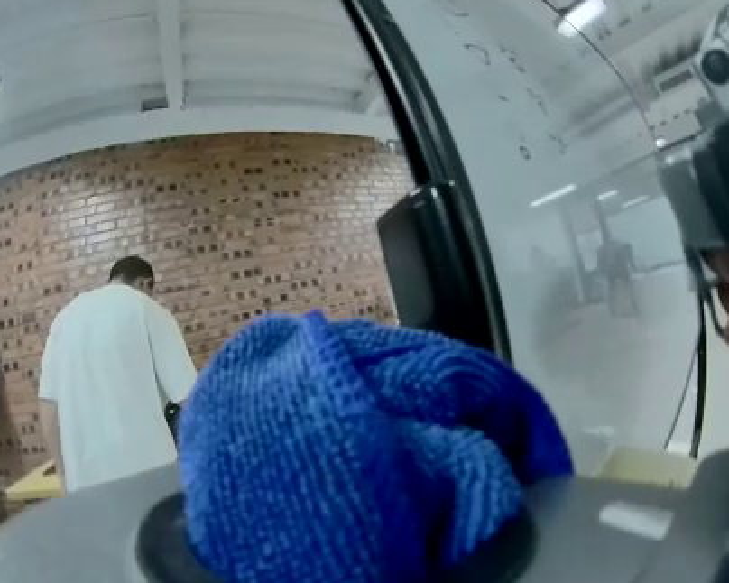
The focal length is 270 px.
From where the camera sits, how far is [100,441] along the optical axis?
435mm

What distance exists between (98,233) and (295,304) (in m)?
1.152

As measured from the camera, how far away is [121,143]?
114.5 cm

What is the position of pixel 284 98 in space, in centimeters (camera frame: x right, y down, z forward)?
(-57.3, -152.4, 185.0)

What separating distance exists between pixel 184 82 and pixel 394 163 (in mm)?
1634

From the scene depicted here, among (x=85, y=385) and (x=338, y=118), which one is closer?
(x=85, y=385)

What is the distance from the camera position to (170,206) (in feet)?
4.058

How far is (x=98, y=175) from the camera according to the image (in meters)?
1.051

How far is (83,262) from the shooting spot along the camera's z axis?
95.7 cm

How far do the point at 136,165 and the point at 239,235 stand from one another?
2.509 ft

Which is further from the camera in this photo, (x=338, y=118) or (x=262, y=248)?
(x=338, y=118)

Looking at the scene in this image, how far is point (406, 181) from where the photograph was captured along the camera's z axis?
212.6 centimetres

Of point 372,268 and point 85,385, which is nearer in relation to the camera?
point 85,385

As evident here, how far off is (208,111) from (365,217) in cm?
128.3

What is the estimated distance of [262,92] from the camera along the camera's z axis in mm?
1723

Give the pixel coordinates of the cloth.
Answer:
(347, 462)

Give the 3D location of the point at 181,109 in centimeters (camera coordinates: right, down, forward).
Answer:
(-112.1, -121.3, 135.3)

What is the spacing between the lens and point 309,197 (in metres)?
1.669
